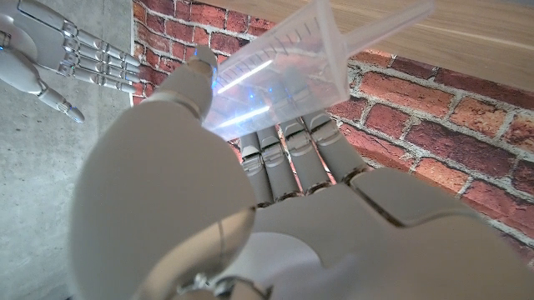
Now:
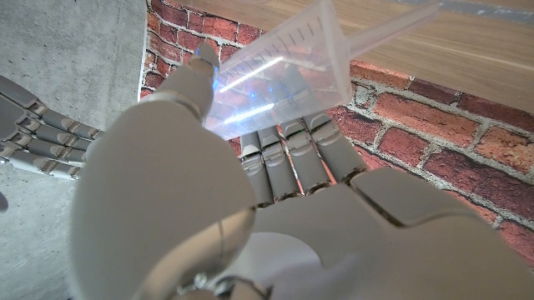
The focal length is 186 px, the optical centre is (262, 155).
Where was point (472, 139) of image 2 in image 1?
[447, 110]
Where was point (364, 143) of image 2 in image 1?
[351, 121]
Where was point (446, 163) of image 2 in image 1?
[425, 133]
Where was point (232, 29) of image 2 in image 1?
[220, 16]
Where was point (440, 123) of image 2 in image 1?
[420, 97]
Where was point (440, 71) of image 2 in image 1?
[418, 47]
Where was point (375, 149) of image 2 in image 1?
[361, 125]
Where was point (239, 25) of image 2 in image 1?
[227, 12]
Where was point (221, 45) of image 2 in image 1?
[210, 33]
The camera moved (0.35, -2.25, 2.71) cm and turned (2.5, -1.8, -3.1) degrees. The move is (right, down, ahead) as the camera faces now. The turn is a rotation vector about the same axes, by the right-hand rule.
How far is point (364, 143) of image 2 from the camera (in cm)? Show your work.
In image 1: (351, 121)
Lens distortion: small
Without the rotation = (351, 121) rotated by (-2.5, 1.8, 3.1) degrees = (359, 134)
Shift in y = 134 - 143 = -9 px, too small to triangulate
Depth by eye ≈ 45.7 cm
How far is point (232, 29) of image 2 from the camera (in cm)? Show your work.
In image 1: (220, 16)
Lens distortion: small, but non-square pixels can throw off triangulation
Depth by eye ≈ 68.8 cm
